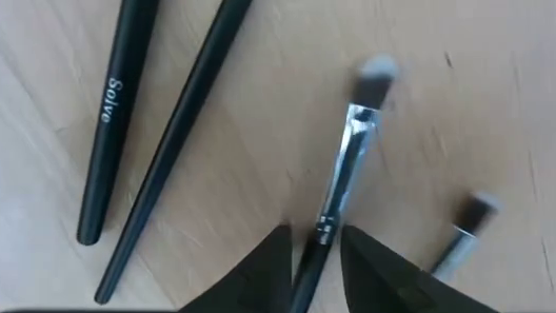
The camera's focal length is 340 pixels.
### To push the thin dark-handled makeup brush located at (132,33) off the nearer of the photo's left and right edges, which side of it do I poke, right or left?
right

### If a printed copy of the photo were rotated by 180 degrees twice, where would the thin dark-handled makeup brush located at (132,33) be, left or right?
left

### If the silvery-ferruled brush located at (377,73) were pushed to the right in the image, would it end up nearer the photo's centre?
no

